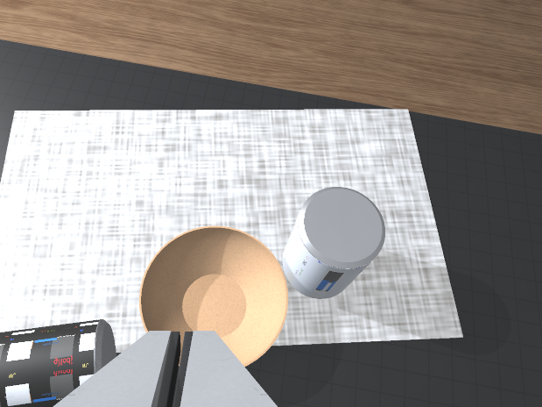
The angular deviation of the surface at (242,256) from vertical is 44 degrees.
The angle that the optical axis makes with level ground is 64 degrees.
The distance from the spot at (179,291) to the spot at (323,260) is 158 millimetres.
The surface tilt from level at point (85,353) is 7 degrees.
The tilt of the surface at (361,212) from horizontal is 0 degrees.
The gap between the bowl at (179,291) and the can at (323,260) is 10 millimetres.
